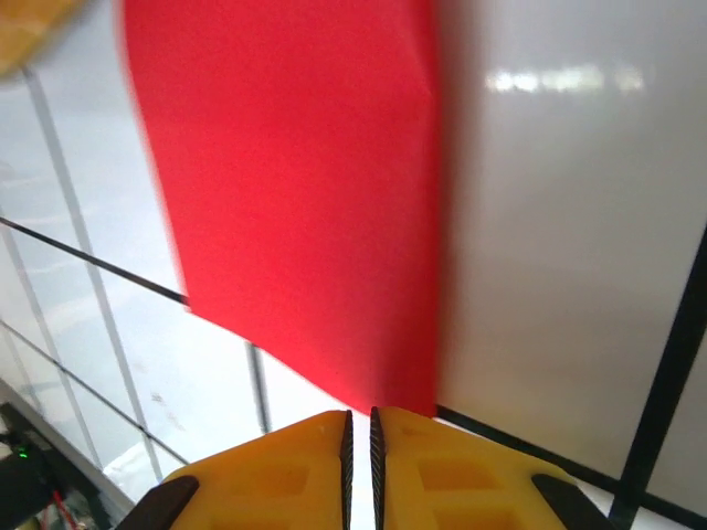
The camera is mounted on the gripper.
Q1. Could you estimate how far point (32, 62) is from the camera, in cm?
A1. 14.8

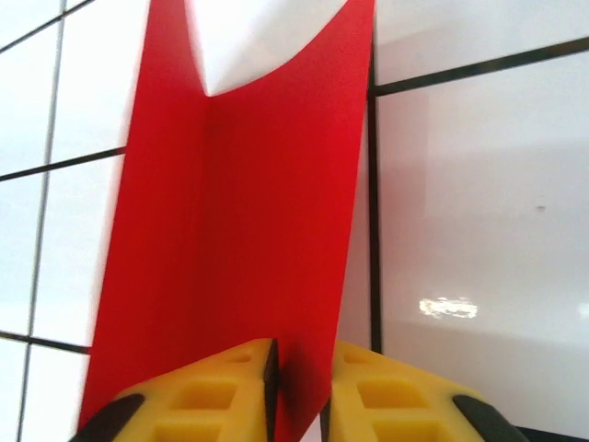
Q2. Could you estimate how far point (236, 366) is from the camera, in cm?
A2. 7.5

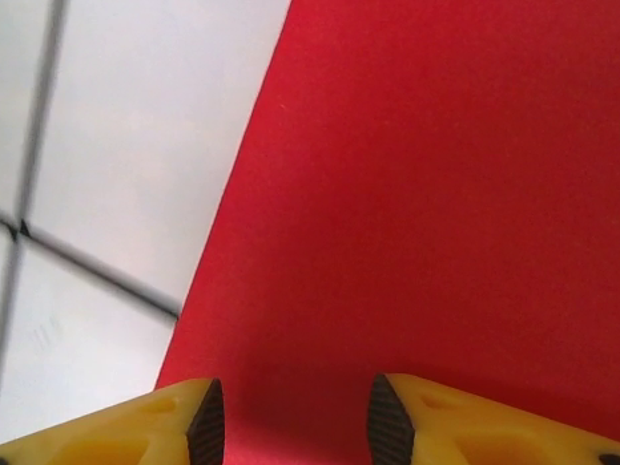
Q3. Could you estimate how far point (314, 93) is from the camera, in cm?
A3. 9.2

